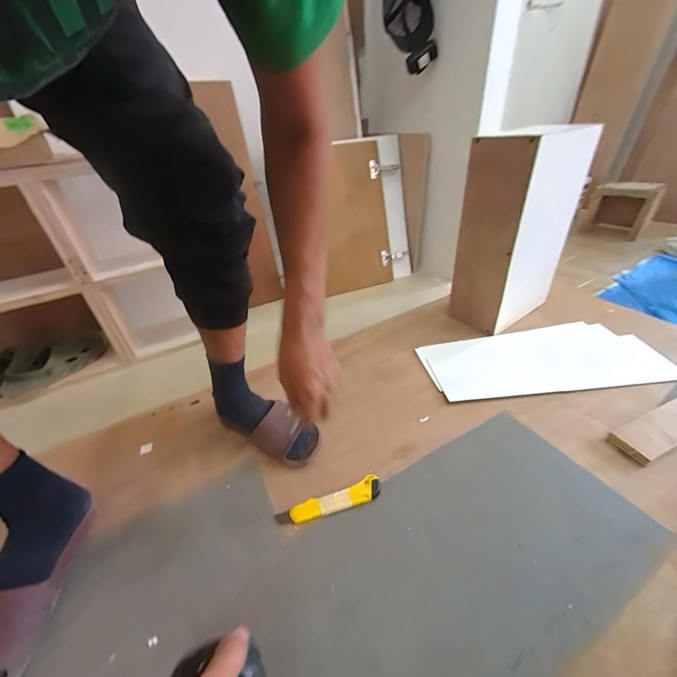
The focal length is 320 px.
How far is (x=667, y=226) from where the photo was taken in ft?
4.357

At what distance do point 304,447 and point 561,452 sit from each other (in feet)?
1.457

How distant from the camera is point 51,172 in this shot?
2.353 feet

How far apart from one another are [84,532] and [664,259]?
1780mm

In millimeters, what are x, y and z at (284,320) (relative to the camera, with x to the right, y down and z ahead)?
(-68, -22, 398)

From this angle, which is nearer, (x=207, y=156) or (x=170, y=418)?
(x=207, y=156)

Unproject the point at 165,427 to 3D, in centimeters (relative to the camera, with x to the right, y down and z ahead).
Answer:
(-36.3, 18.7, 66.8)

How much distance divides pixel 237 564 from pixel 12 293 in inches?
32.01

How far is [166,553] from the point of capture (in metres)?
0.469

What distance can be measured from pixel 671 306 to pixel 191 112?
132.3 cm

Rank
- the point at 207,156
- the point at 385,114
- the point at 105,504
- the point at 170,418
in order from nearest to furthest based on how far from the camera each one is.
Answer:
the point at 207,156 < the point at 105,504 < the point at 170,418 < the point at 385,114

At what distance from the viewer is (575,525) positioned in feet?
1.463

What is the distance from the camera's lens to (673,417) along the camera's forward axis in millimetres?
556

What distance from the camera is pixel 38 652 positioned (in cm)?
36.6

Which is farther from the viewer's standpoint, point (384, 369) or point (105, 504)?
point (384, 369)

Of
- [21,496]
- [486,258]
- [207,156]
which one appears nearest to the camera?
[207,156]

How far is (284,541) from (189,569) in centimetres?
13.3

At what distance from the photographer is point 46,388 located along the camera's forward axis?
0.899m

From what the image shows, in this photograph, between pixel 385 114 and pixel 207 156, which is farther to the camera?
pixel 385 114

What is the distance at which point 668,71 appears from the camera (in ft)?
4.392

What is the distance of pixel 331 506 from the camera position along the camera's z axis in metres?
0.485

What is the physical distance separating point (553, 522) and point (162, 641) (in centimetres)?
53.1

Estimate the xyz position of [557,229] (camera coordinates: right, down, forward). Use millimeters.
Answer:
(592, -293, 856)
